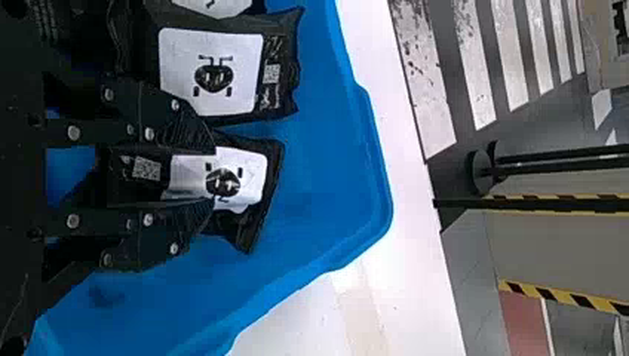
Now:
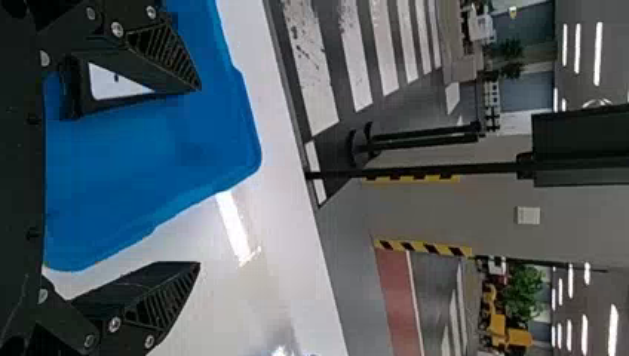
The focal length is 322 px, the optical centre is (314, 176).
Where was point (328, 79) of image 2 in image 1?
[444, 96]
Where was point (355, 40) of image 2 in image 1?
[475, 51]
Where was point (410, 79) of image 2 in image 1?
[543, 90]
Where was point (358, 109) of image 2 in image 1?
[479, 127]
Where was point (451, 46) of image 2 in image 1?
[600, 46]
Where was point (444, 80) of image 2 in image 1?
[589, 88]
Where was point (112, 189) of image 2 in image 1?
[191, 257]
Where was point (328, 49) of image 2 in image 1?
[444, 64]
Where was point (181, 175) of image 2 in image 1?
[281, 239]
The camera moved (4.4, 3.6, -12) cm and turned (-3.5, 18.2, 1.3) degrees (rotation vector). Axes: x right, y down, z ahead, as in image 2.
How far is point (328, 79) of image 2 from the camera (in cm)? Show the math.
Match in image 1: (444, 96)
Lens distortion: small
Without the rotation = (444, 96) rotated by (3.5, -18.2, -1.3) degrees = (335, 79)
Shift in x = 335 - 328 = 7 px, too small to triangulate
Depth by eye: about 227.2 cm
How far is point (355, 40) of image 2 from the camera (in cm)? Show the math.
Match in image 1: (475, 51)
Lens distortion: small
Without the rotation = (475, 51) rotated by (3.5, -18.2, -1.3) degrees = (361, 39)
Shift in x = 361 - 355 = 6 px, too small to triangulate
Depth by eye: about 266.4 cm
